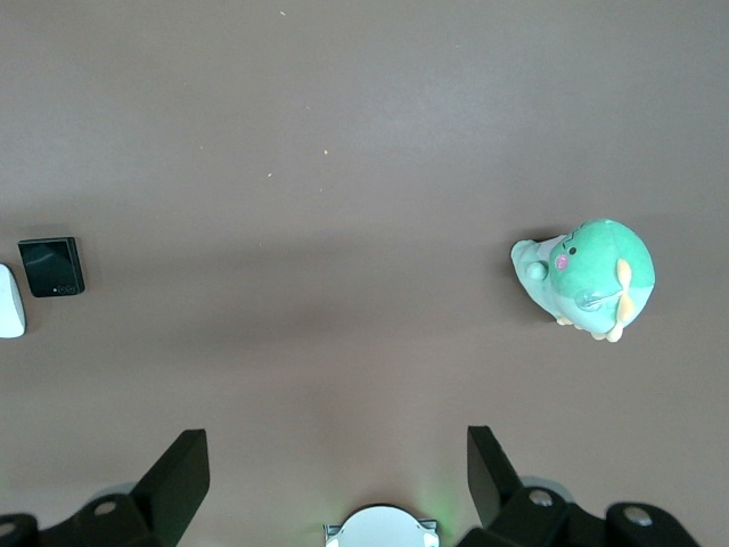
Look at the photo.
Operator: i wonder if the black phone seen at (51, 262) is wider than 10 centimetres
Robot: no
